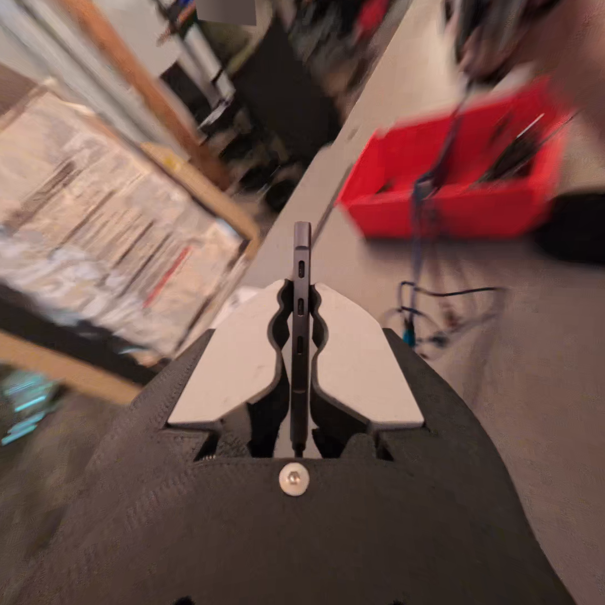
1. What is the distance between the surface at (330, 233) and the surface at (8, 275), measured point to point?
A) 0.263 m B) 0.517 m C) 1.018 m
B
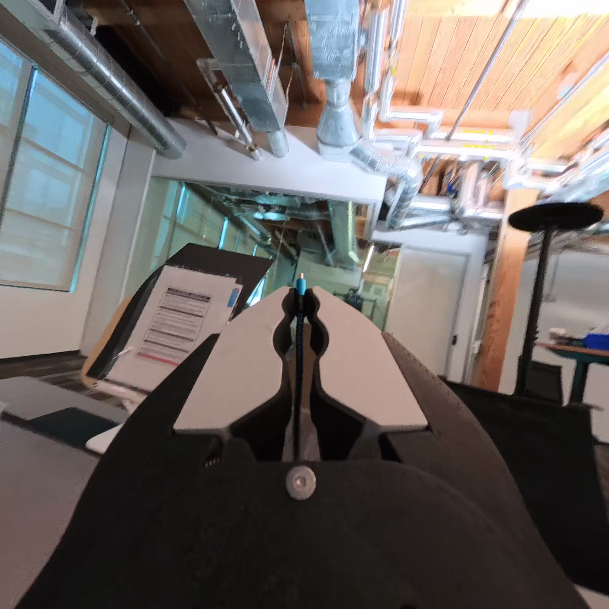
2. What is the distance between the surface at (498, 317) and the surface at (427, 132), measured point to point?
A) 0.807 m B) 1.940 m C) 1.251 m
B
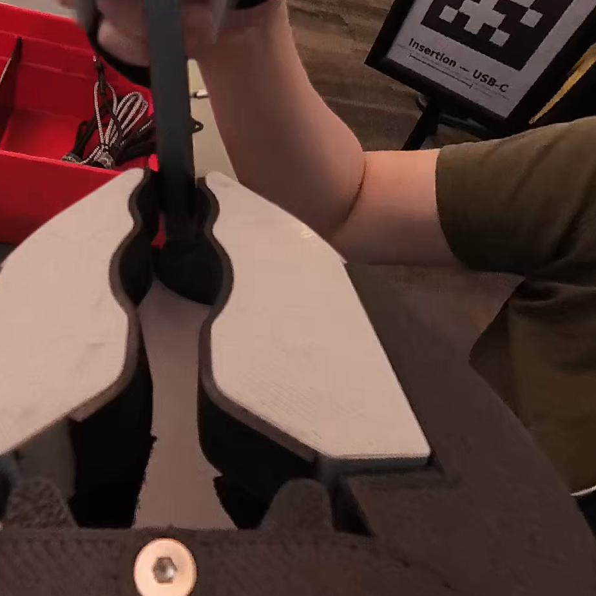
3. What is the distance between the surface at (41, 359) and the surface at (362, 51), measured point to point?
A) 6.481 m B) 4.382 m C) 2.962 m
C
